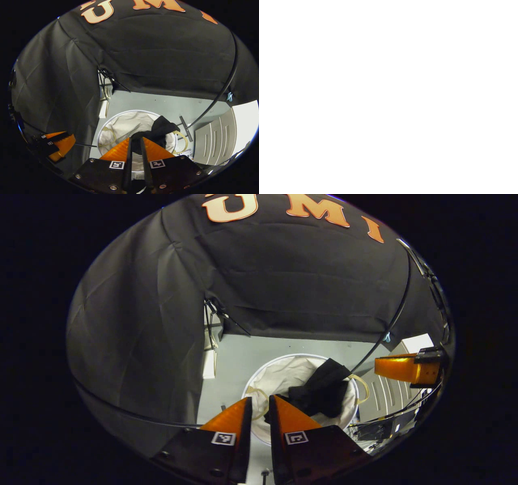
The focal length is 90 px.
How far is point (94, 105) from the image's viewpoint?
3.549ft

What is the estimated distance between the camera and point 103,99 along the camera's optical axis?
122.0 centimetres

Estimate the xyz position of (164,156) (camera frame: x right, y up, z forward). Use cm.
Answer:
(4.5, -8.8, 7.9)

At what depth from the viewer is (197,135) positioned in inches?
22.82

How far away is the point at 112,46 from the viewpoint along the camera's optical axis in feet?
2.092

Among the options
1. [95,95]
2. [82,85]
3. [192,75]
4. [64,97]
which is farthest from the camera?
[95,95]

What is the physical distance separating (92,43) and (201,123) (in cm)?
155.6

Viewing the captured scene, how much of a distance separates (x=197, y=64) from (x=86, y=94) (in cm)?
126.3

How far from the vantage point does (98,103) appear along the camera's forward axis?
1119 mm

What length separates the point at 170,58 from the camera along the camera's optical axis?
1.957 ft

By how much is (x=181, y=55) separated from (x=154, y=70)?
0.314 m

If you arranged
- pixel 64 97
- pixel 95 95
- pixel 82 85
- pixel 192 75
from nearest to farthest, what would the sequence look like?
pixel 192 75 < pixel 64 97 < pixel 82 85 < pixel 95 95

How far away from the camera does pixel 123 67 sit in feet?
2.797

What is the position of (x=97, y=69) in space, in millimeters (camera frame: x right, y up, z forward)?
(-377, 364, 905)

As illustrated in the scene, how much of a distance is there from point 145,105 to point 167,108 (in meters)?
0.281

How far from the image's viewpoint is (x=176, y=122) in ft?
2.803

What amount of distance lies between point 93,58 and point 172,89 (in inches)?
38.95

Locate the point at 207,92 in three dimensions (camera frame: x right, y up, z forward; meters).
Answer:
(0.963, 0.076, 0.739)

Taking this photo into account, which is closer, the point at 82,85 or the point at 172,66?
the point at 172,66

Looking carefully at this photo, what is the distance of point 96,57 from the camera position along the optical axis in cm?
78.0

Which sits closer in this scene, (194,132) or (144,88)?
(194,132)

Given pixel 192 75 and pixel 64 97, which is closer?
pixel 192 75

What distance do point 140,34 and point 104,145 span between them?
35.44 inches
